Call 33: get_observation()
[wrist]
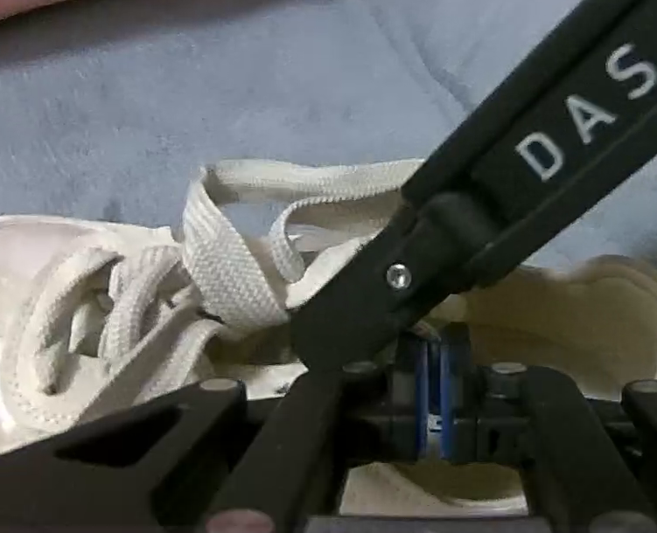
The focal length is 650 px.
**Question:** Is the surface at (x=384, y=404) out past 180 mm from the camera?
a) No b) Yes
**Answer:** a

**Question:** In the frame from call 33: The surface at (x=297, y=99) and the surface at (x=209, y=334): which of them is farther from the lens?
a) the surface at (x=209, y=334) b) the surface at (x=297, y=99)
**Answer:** b

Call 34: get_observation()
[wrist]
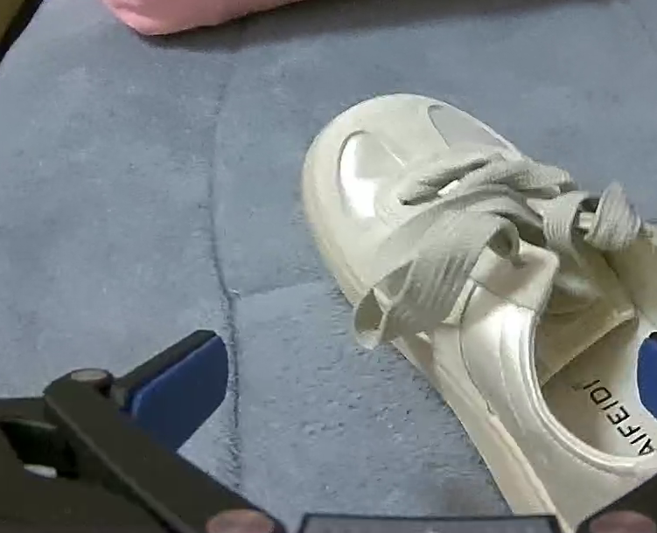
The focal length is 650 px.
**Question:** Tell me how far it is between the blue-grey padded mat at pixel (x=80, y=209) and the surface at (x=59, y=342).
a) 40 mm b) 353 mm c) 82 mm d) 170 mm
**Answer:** c

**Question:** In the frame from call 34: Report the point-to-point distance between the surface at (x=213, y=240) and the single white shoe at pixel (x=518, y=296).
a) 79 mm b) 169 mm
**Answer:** b

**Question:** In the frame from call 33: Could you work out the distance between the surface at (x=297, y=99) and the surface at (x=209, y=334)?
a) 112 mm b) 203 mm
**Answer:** b

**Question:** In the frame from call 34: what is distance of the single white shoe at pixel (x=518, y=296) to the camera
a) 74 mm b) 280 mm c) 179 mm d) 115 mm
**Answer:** c

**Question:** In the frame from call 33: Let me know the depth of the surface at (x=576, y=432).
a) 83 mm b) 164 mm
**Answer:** a

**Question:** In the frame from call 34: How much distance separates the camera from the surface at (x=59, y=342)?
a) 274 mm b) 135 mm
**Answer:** a

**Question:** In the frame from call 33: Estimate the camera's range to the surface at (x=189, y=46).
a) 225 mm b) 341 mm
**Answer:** b

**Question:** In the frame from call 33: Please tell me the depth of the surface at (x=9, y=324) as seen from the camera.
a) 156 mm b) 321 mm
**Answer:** a

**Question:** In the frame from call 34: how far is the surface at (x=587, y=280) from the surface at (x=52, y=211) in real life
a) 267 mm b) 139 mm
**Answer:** a

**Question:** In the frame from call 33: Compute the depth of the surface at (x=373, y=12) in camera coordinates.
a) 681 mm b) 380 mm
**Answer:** b

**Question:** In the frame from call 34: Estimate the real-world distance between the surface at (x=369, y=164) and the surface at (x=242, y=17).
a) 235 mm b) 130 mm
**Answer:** a

